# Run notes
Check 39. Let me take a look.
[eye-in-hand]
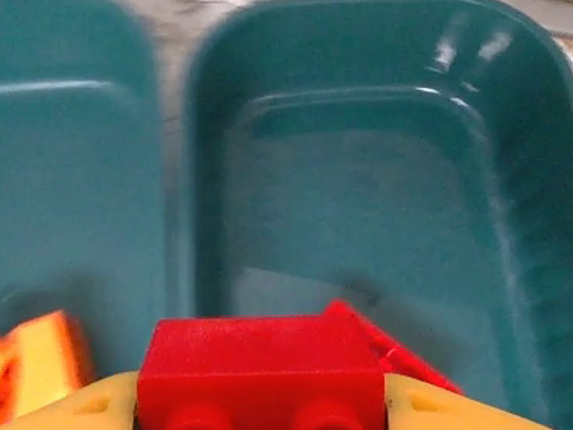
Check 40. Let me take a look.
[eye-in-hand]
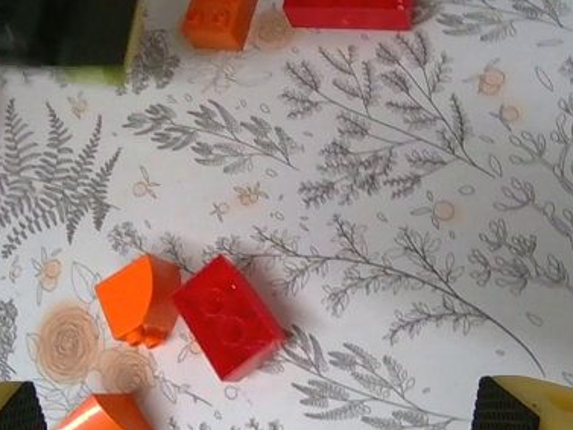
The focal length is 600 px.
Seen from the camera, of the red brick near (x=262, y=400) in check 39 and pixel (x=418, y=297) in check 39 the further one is pixel (x=418, y=297) in check 39.
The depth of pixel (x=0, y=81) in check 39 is 0.292 m.
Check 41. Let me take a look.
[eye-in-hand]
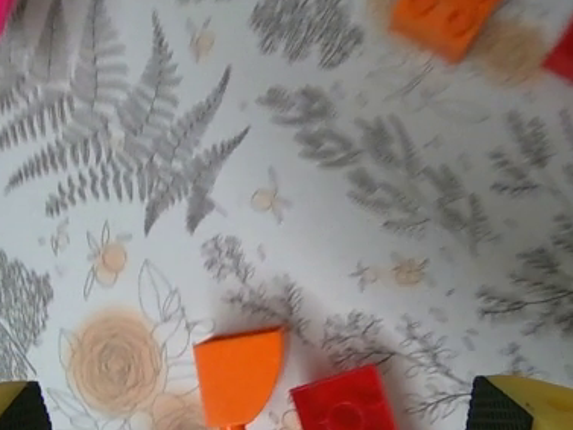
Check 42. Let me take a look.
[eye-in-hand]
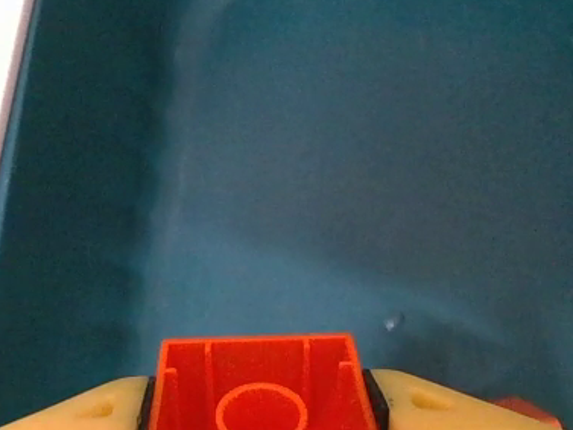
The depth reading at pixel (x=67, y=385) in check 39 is 0.230 m.
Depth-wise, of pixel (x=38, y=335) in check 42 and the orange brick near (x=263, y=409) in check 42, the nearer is the orange brick near (x=263, y=409) in check 42.
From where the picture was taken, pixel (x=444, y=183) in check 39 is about 0.297 m away.
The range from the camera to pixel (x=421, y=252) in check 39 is 0.286 m.
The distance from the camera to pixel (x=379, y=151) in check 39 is 0.300 m.
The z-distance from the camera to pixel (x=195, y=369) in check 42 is 0.091 m.
